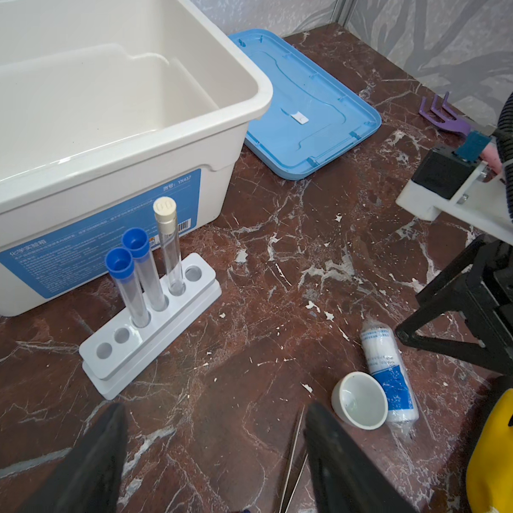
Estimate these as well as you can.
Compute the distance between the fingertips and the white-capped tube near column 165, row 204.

About 13.2 cm straight-line.

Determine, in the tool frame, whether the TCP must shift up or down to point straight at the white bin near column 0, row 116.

Move up.

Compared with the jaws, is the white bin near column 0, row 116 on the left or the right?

Left, judging by the image.

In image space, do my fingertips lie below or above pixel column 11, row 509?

The fingertips appear above pixel column 11, row 509 in the picture.

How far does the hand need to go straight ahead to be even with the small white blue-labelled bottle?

About 15.8 cm, forward only.

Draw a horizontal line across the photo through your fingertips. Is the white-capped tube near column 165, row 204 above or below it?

In the photo, the white-capped tube near column 165, row 204 is above the fingertips.

